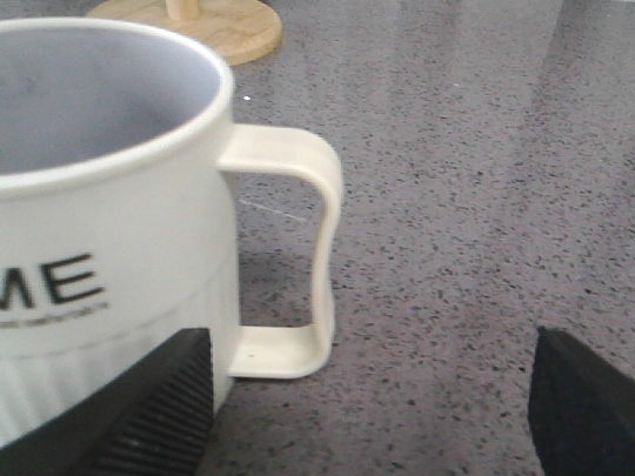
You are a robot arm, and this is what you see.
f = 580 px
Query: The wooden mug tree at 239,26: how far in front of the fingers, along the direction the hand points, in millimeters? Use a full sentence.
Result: The gripper's remaining advance to be level with the wooden mug tree at 239,26 is 329 mm.
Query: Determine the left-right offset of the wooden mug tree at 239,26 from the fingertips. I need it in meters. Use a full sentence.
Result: In the left-right direction, the wooden mug tree at 239,26 is displaced from the claw by 0.098 m left.
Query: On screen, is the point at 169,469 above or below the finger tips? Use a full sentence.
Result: In the image, the point at 169,469 is below the finger tips.
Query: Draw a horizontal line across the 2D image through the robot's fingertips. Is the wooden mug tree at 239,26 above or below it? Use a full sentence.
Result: In the 2D image, the wooden mug tree at 239,26 is above the robot's fingertips.
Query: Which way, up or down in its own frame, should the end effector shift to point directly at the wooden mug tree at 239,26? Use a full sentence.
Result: For pointing at the wooden mug tree at 239,26, the required vertical shift in the gripper's frame is up.
